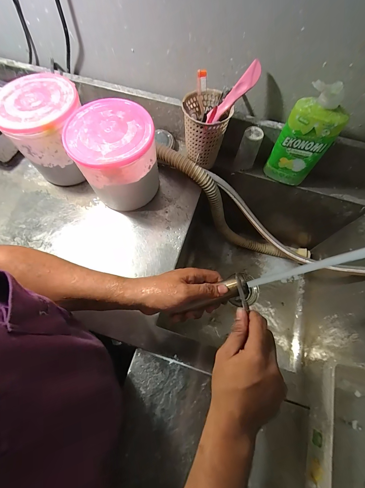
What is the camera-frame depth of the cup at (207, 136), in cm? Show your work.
Edge pixels: (207, 88), (207, 169)
Actual size across the view: about 17.9 cm
Apparent size = 169 - 88 = 81 px
Focal length: about 230 px
Distance from the camera = focal length * actual size / apparent size = 230 * 17.9 / 81 = 50.8 cm
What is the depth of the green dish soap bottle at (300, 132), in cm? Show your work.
Edge pixels: (343, 83), (272, 179)
Actual size across the view: about 23.9 cm
Apparent size = sqrt((343 - 272)^2 + (179 - 83)^2) = 119 px
Distance from the camera = focal length * actual size / apparent size = 230 * 23.9 / 119 = 46.2 cm
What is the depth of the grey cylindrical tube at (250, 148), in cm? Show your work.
Edge pixels: (256, 126), (239, 171)
Actual size across the view: about 11.0 cm
Apparent size = sqrt((256 - 239)^2 + (171 - 126)^2) = 48 px
Distance from the camera = focal length * actual size / apparent size = 230 * 11.0 / 48 = 52.7 cm
